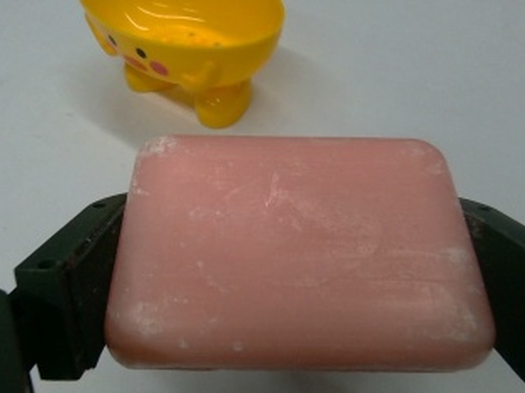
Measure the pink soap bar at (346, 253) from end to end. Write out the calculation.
True span ≈ 7.3 cm
Endpoints: (118, 250), (474, 255)
Span in the image = √((474 - 118)² + (255 - 250)²) = 356 px
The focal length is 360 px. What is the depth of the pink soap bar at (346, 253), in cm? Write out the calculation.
Depth = focal length × true span / span in the image = 360 × 7.3 / 356 = 7.4 cm
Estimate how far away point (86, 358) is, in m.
0.07
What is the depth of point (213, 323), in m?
0.07
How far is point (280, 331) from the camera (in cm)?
6.5
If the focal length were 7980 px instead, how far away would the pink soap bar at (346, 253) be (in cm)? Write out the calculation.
Depth = focal length × true span / span in the image = 7980 × 7.3 / 356 = 163.6 cm
